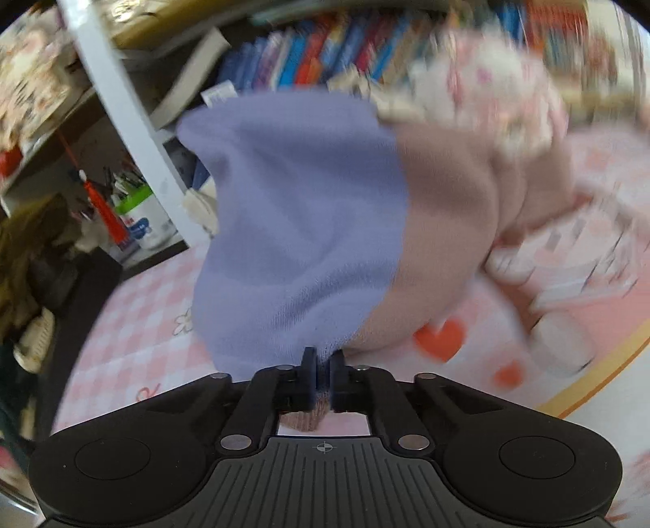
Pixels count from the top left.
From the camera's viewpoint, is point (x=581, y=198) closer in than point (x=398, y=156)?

nope

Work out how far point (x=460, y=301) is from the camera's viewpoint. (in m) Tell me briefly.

Looks like 0.194 m.

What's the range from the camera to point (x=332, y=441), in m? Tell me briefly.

I'd say 0.061 m.

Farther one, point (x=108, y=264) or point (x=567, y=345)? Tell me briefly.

Point (x=108, y=264) is farther.

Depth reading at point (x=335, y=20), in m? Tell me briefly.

Depth: 0.316 m.

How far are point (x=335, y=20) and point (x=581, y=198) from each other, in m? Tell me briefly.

The distance is about 0.393 m.

